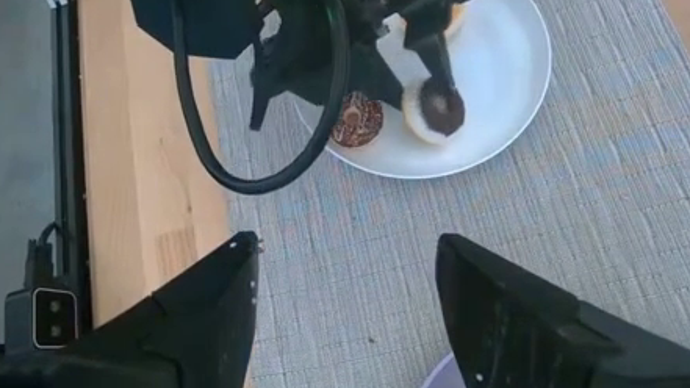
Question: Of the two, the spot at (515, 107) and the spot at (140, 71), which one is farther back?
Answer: spot at (140, 71)

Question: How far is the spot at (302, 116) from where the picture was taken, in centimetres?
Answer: 39.8

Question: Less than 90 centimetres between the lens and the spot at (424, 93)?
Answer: yep

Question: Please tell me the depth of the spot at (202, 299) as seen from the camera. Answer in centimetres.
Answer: 7.5

